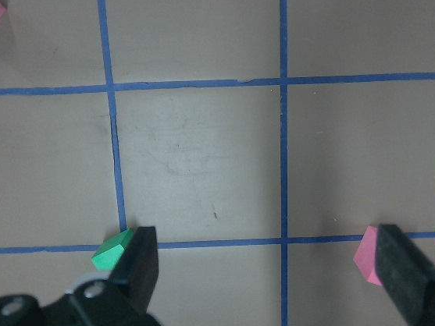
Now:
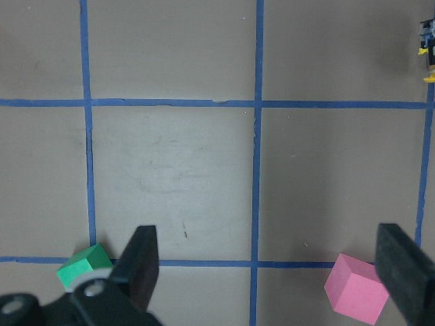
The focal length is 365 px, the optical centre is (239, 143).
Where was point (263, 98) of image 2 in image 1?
[289, 75]
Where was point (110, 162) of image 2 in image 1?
[136, 147]
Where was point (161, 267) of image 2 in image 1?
[192, 249]
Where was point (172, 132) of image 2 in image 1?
[197, 113]
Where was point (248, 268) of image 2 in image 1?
[278, 245]
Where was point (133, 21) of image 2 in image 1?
[153, 1]
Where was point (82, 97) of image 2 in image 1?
[104, 83]
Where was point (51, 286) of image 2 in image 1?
[83, 273]
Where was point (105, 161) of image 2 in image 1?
[131, 147]
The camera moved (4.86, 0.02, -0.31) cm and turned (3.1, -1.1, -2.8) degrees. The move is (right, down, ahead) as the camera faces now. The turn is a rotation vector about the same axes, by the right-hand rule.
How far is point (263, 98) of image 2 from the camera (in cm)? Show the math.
Match in image 1: (289, 75)
Lens distortion: small
Corrected for the turn = (289, 75) rotated by (-3.1, 1.1, 2.8) degrees = (298, 98)
Disparity in x = 298 - 263 = 35 px
Pixels from centre = 298 - 239 = 59 px
Depth = (focal length * move right - pixels from centre * move ahead) / disparity = (365 * 4.86 - 59 * (-0.31)) / 35 = (1773.9 - (-18.29)) / 35 = 1792.19 / 35 = 51.2 cm
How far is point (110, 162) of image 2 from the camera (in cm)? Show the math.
Match in image 1: (136, 147)
Lens distortion: small
Corrected for the turn = (136, 147) rotated by (-3.1, 1.1, 2.8) degrees = (143, 162)
Disparity in x = 143 - 110 = 33 px
Pixels from centre = 143 - 239 = -96 px
Depth = (focal length * move right - pixels from centre * move ahead) / disparity = (365 * 4.86 - (-96) * (-0.31)) / 33 = (1773.9 - 29.76) / 33 = 1744.14 / 33 = 52.9 cm
